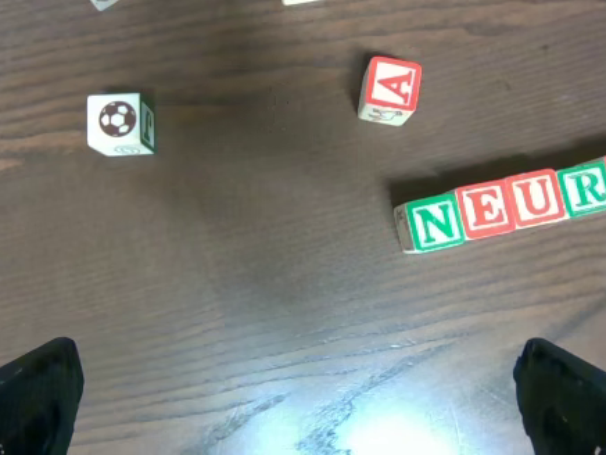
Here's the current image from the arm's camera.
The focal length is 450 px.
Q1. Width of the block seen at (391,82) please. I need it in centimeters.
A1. 3.3

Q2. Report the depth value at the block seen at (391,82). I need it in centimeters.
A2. 26.0

